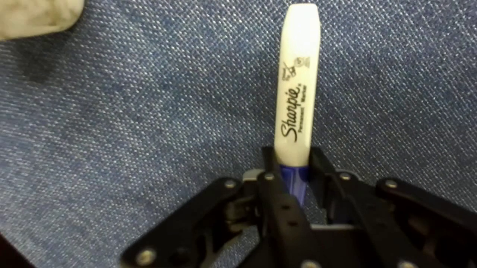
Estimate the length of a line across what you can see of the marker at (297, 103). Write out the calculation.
Physical size ≈ 2.0 cm
Endpoints: (277, 102), (313, 104)
Size in pixels = √((313 − 277)² + (104 − 102)²) = 36 px
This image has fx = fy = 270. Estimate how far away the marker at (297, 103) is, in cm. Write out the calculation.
Distance = focal length × physical size ÷ size in pixels = 270 × 2.0 ÷ 36 = 15.0 cm
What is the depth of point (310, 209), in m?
0.24
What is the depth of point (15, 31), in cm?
15.6
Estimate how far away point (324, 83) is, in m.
0.20
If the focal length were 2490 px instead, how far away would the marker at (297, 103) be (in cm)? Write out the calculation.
Distance = focal length × physical size ÷ size in pixels = 2490 × 2.0 ÷ 36 = 138.3 cm
